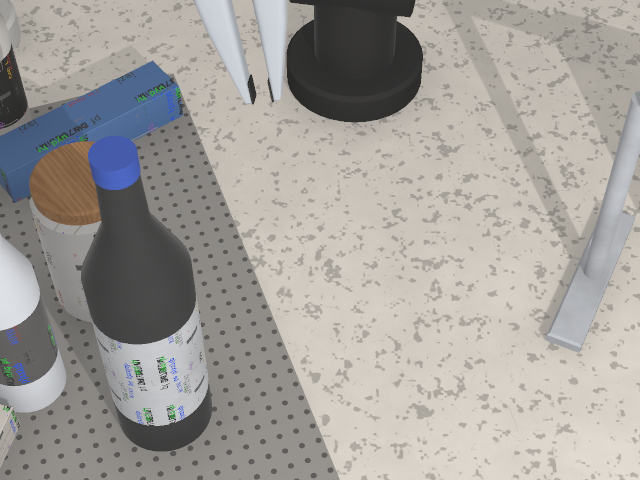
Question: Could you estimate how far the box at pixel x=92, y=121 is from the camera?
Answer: 1095 millimetres

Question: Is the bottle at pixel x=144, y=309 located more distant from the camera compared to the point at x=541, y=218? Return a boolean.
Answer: False

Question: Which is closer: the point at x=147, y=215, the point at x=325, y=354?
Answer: The point at x=147, y=215

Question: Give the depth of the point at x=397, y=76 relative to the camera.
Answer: 1144 millimetres

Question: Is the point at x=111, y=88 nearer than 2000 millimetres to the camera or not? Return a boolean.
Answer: True

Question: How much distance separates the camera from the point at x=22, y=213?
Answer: 1076 millimetres

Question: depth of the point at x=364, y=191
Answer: 1094 millimetres

